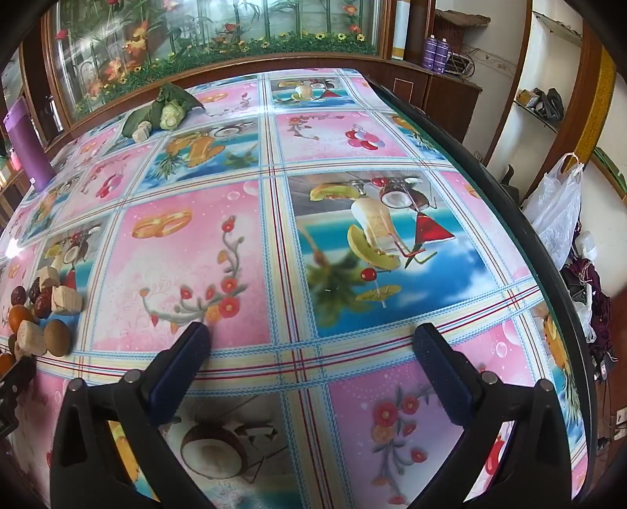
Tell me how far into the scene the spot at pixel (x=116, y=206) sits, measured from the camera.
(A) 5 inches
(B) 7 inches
B
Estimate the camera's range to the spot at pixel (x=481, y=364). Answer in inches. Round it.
4 inches.
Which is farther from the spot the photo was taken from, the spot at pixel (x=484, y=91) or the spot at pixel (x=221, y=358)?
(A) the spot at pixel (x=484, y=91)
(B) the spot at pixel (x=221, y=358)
A
